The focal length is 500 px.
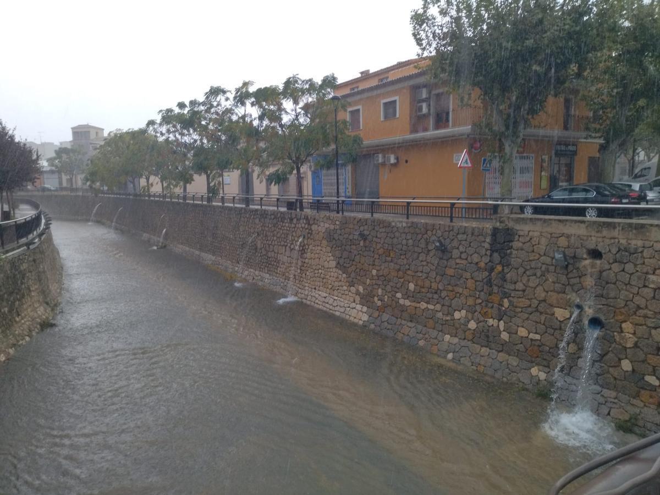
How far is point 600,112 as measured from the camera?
59.2 feet

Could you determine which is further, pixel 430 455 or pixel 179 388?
pixel 179 388

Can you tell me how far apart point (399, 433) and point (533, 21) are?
1104cm

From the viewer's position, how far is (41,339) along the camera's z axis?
12.5 meters

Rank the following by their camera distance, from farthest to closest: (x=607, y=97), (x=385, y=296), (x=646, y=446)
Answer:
(x=607, y=97), (x=385, y=296), (x=646, y=446)

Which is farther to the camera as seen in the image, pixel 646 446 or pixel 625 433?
pixel 625 433

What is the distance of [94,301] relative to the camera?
16828 mm

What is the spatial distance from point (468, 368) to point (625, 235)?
396 centimetres

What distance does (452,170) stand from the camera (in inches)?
698

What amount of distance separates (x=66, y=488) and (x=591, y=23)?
604 inches

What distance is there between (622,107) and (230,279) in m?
15.4

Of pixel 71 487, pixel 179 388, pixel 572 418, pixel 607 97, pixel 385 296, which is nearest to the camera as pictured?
pixel 71 487

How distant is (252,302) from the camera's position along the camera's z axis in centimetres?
1669

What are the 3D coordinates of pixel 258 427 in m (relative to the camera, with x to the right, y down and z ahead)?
(-1.18, 2.97, 8.34)

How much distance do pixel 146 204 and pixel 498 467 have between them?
3158 cm

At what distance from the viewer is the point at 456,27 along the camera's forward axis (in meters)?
14.4

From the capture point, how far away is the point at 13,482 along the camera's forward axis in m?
7.01

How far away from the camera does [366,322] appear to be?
13.4 meters

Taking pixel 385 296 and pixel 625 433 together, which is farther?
pixel 385 296

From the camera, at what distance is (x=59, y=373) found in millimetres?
10664

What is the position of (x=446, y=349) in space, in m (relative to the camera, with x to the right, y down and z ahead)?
(2.50, 2.20, 10.86)

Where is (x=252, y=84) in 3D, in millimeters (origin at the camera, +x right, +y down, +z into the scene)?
(-3371, -7064, 21859)

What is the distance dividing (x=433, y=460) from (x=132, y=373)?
6558 millimetres
